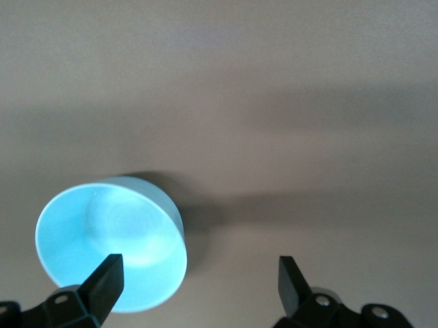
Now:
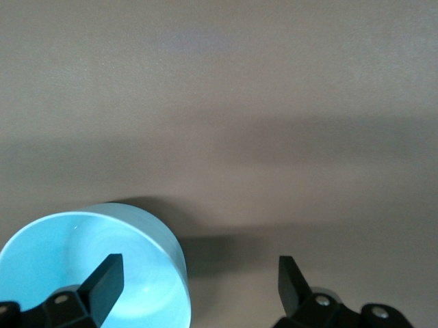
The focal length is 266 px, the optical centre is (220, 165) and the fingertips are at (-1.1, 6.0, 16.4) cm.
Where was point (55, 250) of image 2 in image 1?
[78, 215]
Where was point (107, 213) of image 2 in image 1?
[119, 184]
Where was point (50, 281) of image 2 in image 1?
[75, 239]
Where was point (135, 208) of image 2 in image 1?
[142, 181]
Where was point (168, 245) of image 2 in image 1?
[170, 211]
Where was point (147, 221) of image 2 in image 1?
[153, 191]
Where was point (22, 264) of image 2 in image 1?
[52, 229]
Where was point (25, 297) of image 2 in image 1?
[57, 252]
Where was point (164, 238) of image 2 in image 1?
[167, 205]
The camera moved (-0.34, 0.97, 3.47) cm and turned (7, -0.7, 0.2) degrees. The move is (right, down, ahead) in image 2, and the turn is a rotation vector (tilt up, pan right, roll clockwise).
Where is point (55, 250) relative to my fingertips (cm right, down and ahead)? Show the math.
Match in image 1: (78, 215)
Lens distortion: small
Without the rotation = (78, 215) rotated by (-7, 0.7, -0.2) degrees = (78, 250)
Shift in x = 78 - 55 = 23 px
Pixels from centre = 78 - 220 = -142 px
Depth = (focal length × move right - pixels from centre × move ahead) / shift = (266 × (-0.34) - (-142) × 3.47) / 23 = (-90.44 - (-492.74)) / 23 = 402.3 / 23 = 17.5 cm
Right of the camera ≈ -11.0 cm
Down from the camera ≈ 5.7 cm
From the fingertips = (right, down, depth) - fingertips = (-11.0, 5.7, 17.5) - (-1.1, 6.0, 16.4) = (-9.9, -0.3, 1.1) cm
If I closed now, would that point be between the fingertips? no
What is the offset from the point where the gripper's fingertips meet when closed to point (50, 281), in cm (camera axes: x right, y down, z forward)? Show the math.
Match in image 1: (75, 239)
Lens distortion: small
Without the rotation = (75, 239) rotated by (-7, 0.7, -0.2) degrees = (73, 275)
Shift in x = 73 - 50 = 23 px
Pixels from centre = 73 - 220 = -147 px
Depth = (focal length × move right - pixels from centre × move ahead) / shift = (266 × (-0.34) - (-147) × 3.47) / 23 = (-90.44 - (-510.09)) / 23 = 419.65 / 23 = 18.2 cm
Right of the camera ≈ -11.7 cm
Down from the camera ≈ 8.1 cm
From the fingertips = (right, down, depth) - fingertips = (-11.7, 8.1, 18.2) - (-1.1, 6.0, 16.4) = (-10.6, 2.1, 1.8) cm
If I closed now, would that point be between the fingertips? no
